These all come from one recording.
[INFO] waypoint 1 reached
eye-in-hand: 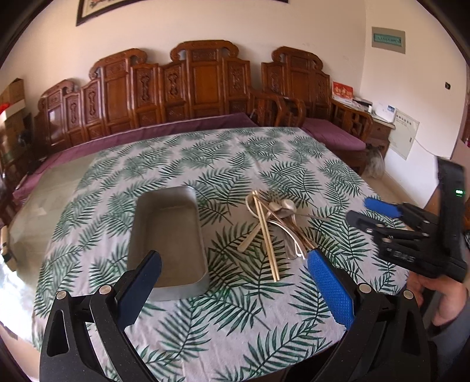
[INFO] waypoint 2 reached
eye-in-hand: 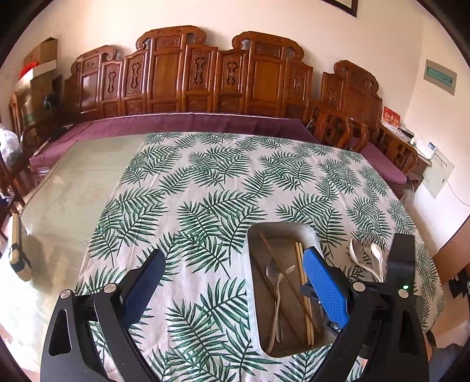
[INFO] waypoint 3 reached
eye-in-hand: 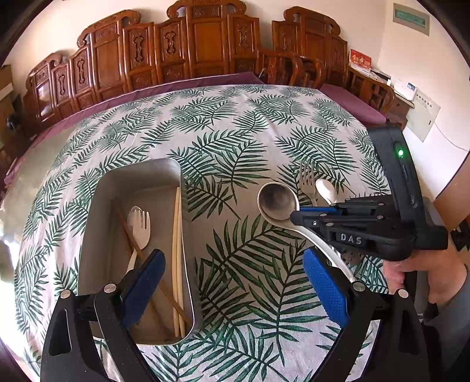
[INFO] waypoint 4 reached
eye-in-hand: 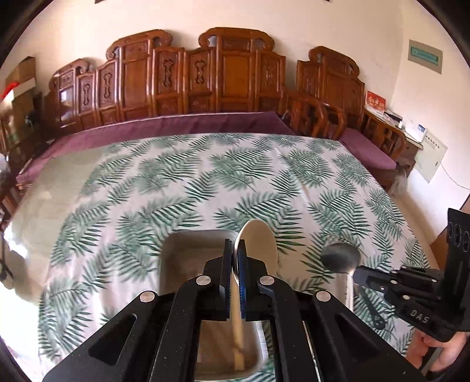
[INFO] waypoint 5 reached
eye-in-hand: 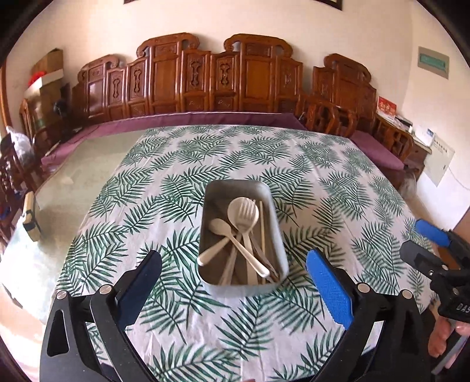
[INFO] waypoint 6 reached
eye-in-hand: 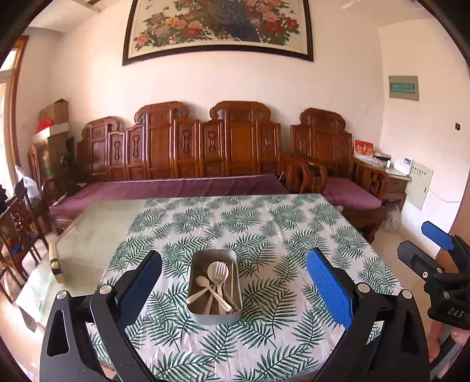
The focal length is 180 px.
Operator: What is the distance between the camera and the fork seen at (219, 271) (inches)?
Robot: 17.9
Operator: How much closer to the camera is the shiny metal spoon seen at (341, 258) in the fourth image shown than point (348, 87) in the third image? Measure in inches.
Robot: 36.2
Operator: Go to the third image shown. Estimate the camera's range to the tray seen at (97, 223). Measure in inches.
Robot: 6.8
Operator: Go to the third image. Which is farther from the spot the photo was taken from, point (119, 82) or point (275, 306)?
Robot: point (119, 82)
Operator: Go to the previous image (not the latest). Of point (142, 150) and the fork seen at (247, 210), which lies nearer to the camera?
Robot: fork seen at (247, 210)
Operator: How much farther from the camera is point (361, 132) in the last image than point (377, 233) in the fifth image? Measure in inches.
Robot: 46.9
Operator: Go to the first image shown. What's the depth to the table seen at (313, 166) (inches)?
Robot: 21.1
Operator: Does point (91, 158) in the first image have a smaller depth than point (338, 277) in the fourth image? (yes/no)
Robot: no
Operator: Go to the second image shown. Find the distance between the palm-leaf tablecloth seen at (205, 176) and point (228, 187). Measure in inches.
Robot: 2.5
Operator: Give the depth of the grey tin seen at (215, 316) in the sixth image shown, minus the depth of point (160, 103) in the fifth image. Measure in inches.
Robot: -33.8
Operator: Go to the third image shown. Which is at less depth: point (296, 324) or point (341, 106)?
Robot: point (296, 324)
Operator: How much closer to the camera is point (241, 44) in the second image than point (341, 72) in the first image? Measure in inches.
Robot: 14.1
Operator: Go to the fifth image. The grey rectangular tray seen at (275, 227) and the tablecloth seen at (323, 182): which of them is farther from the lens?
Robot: tablecloth
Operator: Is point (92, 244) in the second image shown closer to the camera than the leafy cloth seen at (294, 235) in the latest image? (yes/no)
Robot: yes
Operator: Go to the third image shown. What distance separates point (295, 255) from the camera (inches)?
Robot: 7.9
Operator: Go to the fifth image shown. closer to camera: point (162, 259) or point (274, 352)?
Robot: point (274, 352)
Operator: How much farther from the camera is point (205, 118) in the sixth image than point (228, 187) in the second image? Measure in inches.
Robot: 40.1
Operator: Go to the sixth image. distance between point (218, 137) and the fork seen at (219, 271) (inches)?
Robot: 48.6
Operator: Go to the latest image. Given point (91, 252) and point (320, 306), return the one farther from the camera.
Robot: point (91, 252)
